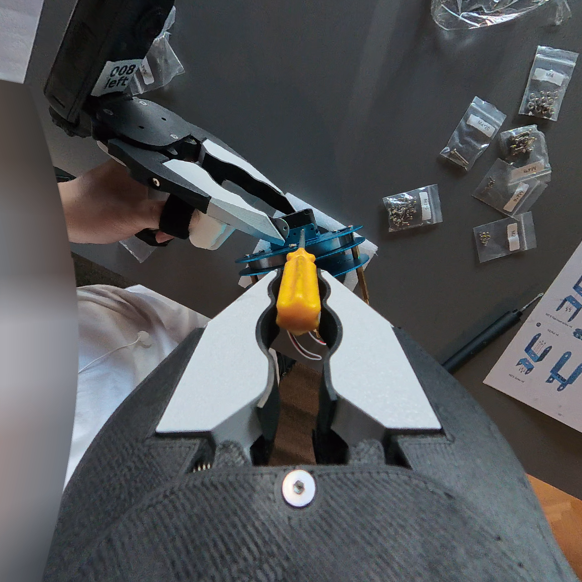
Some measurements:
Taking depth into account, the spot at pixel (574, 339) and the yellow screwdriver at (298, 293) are 0.404m apart.
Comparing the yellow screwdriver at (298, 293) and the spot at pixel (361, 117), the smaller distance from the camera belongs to the yellow screwdriver at (298, 293).
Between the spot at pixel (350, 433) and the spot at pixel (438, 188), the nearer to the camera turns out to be the spot at pixel (350, 433).
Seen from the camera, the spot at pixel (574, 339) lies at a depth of 0.312m.
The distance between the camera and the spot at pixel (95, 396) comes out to 0.266m.
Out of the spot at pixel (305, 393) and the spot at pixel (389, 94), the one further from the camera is the spot at pixel (305, 393).
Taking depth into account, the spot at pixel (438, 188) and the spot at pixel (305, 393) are 1.434m apart.
